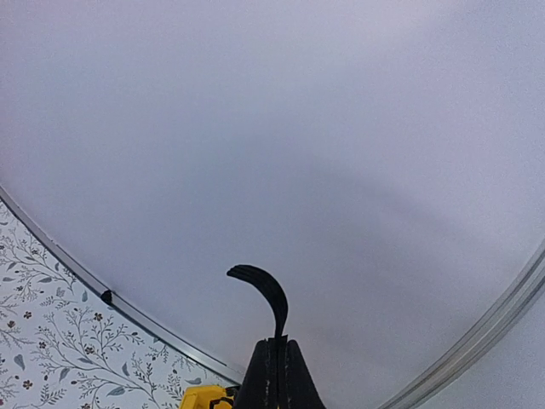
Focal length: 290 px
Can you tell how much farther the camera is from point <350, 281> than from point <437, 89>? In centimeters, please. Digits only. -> 10.5
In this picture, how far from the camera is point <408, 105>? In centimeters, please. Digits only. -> 23.8
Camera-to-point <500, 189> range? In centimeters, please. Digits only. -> 23.2
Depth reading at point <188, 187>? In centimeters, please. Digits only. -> 35.7
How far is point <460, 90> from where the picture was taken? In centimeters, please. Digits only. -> 21.5
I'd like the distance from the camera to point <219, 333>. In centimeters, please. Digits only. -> 44.9
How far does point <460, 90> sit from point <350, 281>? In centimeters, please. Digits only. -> 24.0
